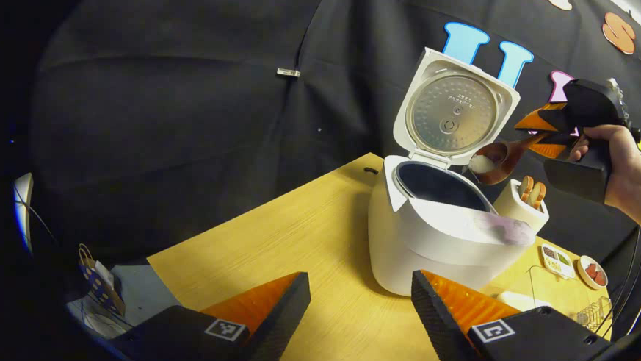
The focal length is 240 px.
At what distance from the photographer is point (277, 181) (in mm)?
1059

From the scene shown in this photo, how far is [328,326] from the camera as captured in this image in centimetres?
26.5

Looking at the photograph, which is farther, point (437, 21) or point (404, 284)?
point (437, 21)

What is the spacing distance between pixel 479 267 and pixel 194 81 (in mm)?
808

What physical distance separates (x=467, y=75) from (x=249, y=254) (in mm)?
536

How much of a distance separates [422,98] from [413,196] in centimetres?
22.5

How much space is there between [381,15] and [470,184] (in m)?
0.750

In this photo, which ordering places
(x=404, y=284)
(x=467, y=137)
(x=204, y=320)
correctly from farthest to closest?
(x=467, y=137), (x=404, y=284), (x=204, y=320)

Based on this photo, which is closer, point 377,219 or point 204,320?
point 204,320

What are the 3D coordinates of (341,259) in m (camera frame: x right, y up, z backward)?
(0.033, -0.156, -0.389)

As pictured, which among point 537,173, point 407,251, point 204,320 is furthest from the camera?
point 537,173

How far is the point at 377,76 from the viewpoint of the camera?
744 millimetres

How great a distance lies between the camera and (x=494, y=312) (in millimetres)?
70

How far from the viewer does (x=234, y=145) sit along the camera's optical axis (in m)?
0.820

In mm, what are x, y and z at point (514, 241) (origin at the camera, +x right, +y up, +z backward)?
(251, -98, -223)

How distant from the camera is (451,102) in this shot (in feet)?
1.294

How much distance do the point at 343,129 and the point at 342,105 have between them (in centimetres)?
10.3

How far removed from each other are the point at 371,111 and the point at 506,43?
59.8cm

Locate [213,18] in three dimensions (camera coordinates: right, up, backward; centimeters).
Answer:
(-33.0, 49.7, -45.7)

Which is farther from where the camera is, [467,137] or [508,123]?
[508,123]

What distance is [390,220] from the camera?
0.311m

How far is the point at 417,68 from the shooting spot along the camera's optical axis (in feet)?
1.186

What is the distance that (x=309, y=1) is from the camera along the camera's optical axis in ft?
2.092
